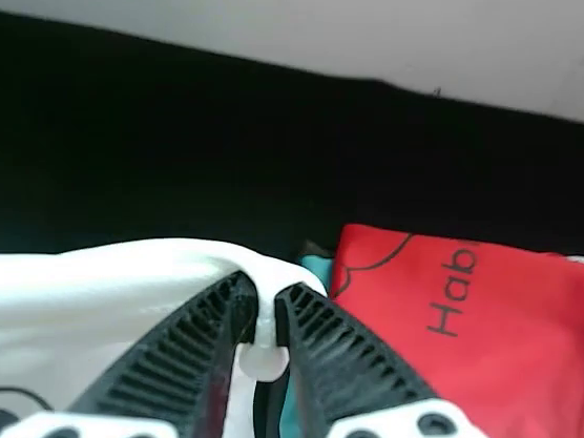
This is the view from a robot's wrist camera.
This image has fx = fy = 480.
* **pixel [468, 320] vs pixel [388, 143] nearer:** pixel [468, 320]
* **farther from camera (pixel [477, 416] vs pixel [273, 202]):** pixel [273, 202]
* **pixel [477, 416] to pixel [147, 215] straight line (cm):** 22.0
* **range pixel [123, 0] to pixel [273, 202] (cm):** 17.1
